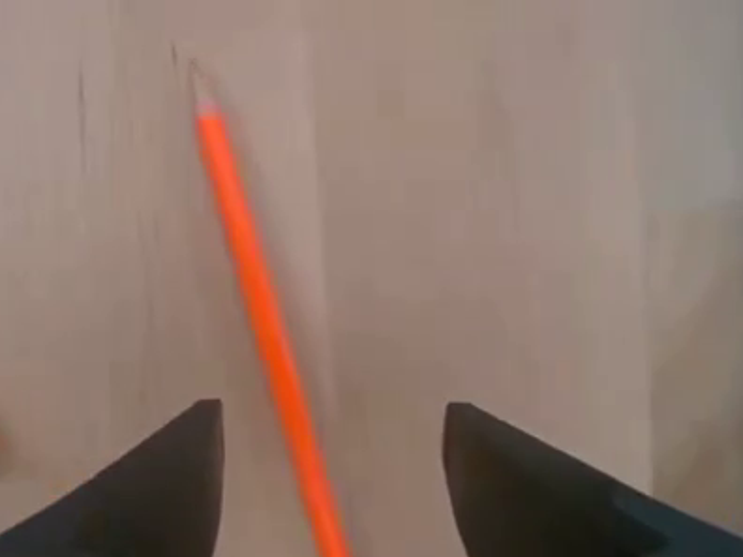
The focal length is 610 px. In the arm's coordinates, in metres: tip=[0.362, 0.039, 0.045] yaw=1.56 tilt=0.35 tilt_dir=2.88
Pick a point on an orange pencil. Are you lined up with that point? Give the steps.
Orange pencil: pixel (274, 357)
Going straight down, the gripper lands at: (303, 398)
Gap right in the picture ≈ -0.008 m
Gap up in the picture ≈ 0.011 m
Picture right, in the arm's axes = (cos(yaw), sin(yaw)) = (cos(1.56), sin(1.56)) = (0.011, 1.000)
Picture up, in the arm's axes = (-sin(yaw), cos(yaw)) = (-1.000, 0.011)
Move = gap right × picture right + gap up × picture up = -0.008 × (0.011, 1.000) + 0.011 × (-1.000, 0.011) = (-0.011, -0.008) m
Goal = tip + move = (0.362, 0.039) + (-0.011, -0.008) = (0.351, 0.031) m
Distance to move = √((-0.011)² + (-0.008)²) = 0.014 m
Lined up (within 0.02 m)? 0.014 < 0.02, so yes
